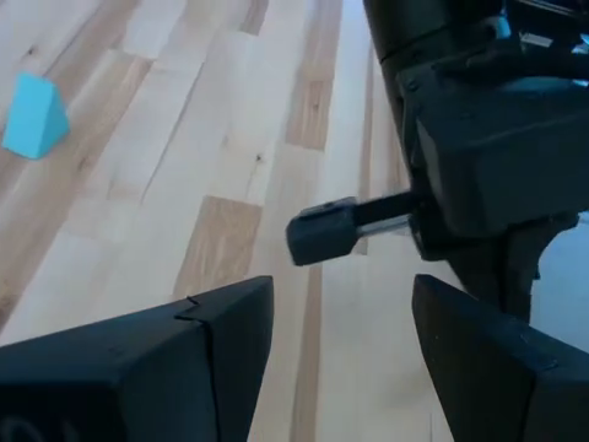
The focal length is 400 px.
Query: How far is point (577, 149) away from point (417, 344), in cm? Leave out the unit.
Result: 19.8
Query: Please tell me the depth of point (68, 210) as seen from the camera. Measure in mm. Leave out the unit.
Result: 288
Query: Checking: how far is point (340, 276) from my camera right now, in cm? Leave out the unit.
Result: 29.7
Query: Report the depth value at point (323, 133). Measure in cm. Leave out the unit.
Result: 37.9
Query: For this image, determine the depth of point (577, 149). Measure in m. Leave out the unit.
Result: 0.113
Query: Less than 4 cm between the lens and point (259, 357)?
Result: no
